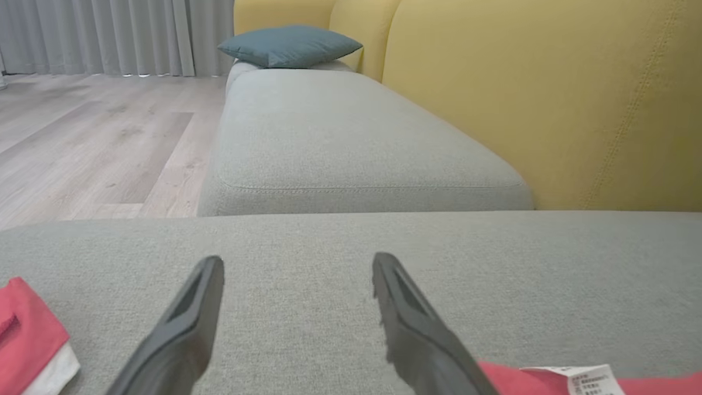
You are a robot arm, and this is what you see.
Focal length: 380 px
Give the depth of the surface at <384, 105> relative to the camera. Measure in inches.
about 38.8 in
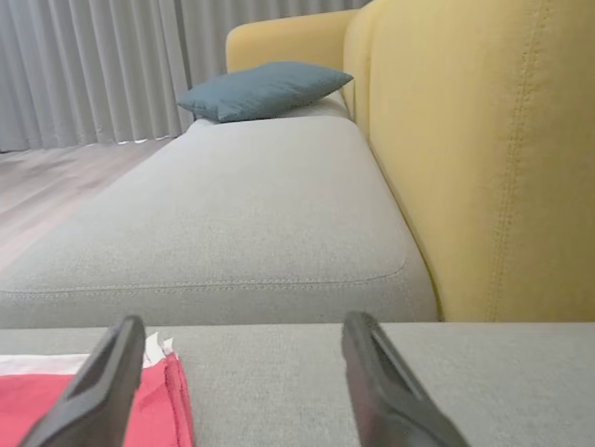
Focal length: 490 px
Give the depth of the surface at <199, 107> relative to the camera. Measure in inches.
about 67.8 in
